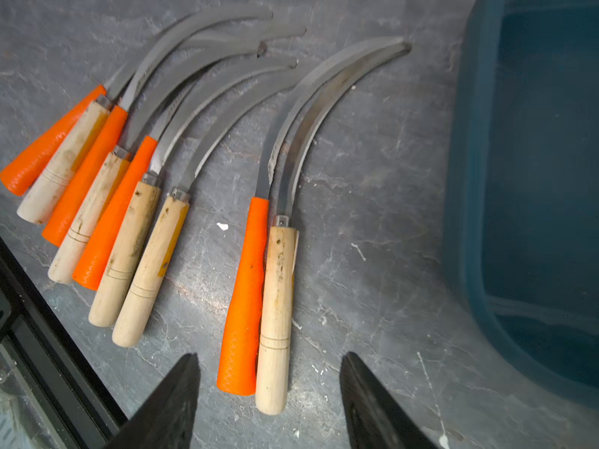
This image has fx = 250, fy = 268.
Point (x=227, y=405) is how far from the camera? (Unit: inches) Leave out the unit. 8
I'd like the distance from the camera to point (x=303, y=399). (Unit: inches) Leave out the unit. 8
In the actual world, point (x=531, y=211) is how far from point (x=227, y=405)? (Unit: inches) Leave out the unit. 10
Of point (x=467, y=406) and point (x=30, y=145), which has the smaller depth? point (x=467, y=406)
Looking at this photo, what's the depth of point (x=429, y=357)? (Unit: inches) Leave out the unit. 8
